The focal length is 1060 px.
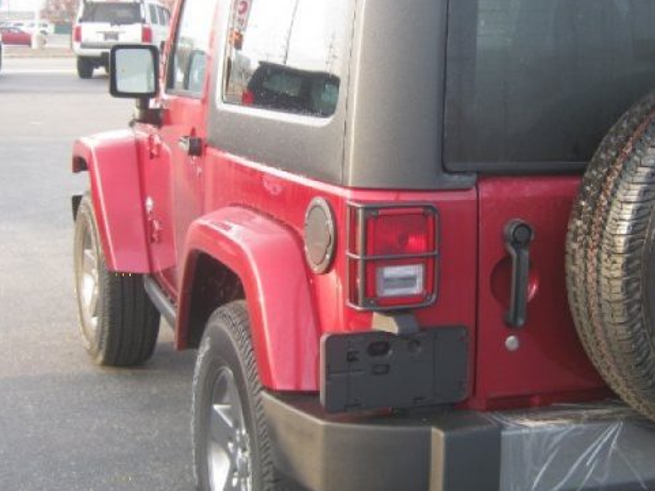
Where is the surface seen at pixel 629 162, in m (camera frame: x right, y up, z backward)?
(0.69, 0.19, -2.39)

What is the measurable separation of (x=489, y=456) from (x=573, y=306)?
41cm

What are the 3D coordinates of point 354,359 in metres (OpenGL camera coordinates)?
(0.06, -0.27, -2.51)

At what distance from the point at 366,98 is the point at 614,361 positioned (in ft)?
2.79

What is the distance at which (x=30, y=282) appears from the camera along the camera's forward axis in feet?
23.0

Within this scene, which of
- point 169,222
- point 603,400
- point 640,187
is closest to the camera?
point 640,187

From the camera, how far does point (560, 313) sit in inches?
106

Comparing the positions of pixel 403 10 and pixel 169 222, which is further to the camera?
pixel 169 222

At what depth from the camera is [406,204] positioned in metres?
2.50

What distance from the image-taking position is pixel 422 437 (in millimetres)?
2483

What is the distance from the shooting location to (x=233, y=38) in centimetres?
352

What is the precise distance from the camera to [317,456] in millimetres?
2522

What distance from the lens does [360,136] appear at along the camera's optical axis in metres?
2.54

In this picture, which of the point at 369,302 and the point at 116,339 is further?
the point at 116,339

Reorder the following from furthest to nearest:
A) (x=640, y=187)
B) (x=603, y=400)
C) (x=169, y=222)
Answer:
(x=169, y=222) > (x=603, y=400) > (x=640, y=187)

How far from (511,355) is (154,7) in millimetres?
26024

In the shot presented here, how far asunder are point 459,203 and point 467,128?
189 millimetres

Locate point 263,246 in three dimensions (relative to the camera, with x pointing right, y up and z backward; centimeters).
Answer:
(-17, 0, -281)

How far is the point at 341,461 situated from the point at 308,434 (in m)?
0.10

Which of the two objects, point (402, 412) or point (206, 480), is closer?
point (402, 412)

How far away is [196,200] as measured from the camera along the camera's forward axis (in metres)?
3.83

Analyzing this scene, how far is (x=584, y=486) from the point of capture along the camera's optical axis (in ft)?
8.43

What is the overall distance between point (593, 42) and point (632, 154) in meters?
0.43
